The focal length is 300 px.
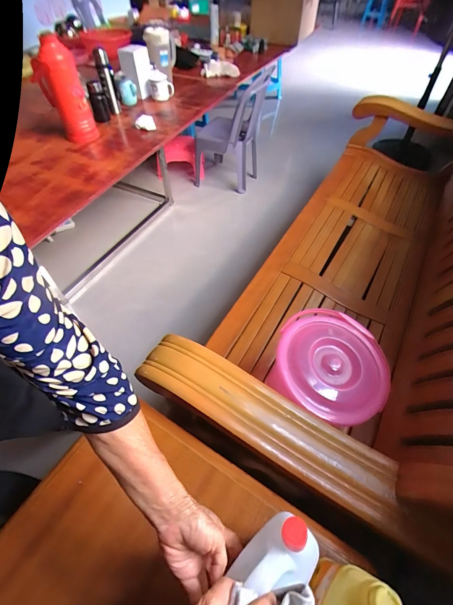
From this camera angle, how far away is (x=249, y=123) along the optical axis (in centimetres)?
189.2

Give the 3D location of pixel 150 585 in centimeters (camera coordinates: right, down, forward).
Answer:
(-12.1, 45.2, 47.8)

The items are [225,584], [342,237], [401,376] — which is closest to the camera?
[225,584]

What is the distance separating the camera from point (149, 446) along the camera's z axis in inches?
14.01

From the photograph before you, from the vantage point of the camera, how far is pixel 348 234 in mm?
1252

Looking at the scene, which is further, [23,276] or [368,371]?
[368,371]

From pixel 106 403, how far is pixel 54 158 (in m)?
1.324

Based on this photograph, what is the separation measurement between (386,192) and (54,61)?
161.0 cm

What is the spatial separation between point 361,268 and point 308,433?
0.808 m

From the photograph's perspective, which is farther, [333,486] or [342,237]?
[342,237]

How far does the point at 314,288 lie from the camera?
1070 mm

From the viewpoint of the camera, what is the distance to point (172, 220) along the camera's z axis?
6.337 feet

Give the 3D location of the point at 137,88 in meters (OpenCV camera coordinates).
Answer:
(-0.458, -1.097, 1.536)

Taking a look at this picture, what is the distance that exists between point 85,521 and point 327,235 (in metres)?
1.170

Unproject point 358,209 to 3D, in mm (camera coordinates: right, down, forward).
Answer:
(594, -415, 1342)

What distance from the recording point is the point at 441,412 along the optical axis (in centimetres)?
61.7

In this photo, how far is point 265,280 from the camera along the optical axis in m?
1.127

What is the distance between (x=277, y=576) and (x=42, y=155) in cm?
157.8

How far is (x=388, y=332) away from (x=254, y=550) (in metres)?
0.837

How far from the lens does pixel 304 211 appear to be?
1373 mm

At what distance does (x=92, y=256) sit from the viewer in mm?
2153

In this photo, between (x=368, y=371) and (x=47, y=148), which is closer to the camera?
(x=368, y=371)

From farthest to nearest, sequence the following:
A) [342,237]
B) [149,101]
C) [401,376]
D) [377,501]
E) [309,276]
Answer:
[149,101] > [342,237] > [309,276] > [401,376] > [377,501]
